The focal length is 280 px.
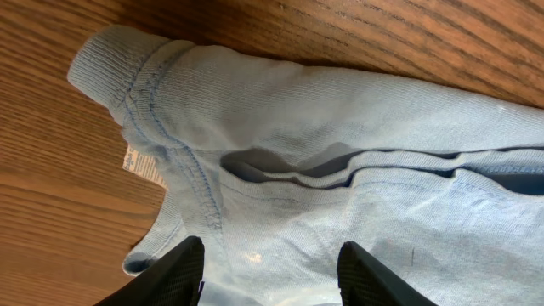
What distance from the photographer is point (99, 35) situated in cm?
10.1

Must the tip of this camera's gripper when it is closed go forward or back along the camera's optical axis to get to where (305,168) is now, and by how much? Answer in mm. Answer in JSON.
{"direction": "forward", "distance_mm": 37}

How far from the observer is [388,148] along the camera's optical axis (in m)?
0.12

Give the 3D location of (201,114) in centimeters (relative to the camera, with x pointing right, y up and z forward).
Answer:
(-2.8, 1.6, 10.9)

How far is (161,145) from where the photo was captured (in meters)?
0.13

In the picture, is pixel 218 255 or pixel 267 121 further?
pixel 218 255

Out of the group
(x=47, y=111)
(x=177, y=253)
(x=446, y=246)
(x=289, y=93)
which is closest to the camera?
(x=177, y=253)

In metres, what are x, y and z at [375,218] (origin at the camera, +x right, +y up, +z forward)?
(0.055, -0.035, 0.147)

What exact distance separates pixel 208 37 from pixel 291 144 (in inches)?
2.13

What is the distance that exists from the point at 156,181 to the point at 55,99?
59 millimetres

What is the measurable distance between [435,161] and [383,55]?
5.6cm

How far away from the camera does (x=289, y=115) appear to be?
0.11 m

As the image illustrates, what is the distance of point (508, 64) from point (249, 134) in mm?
104

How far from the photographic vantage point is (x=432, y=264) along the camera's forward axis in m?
0.17

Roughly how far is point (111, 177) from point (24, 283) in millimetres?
169

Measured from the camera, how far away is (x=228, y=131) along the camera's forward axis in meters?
0.11

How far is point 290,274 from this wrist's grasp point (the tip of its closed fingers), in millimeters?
91

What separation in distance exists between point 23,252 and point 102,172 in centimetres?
12.0

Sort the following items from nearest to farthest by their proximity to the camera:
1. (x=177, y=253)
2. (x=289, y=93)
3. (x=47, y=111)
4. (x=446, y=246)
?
(x=177, y=253)
(x=289, y=93)
(x=47, y=111)
(x=446, y=246)

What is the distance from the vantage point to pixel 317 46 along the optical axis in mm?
104

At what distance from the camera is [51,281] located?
22.4 cm

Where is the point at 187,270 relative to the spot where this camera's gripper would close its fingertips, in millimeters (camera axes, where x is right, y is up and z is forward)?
(-24, 0, -16)

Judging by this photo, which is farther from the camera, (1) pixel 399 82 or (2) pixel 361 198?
(2) pixel 361 198

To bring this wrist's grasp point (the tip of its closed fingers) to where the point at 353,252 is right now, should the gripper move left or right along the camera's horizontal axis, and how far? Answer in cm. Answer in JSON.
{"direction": "right", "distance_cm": 2.5}

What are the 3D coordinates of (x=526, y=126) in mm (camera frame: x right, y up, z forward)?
(108, 12, 116)

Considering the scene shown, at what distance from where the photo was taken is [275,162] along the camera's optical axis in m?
0.13
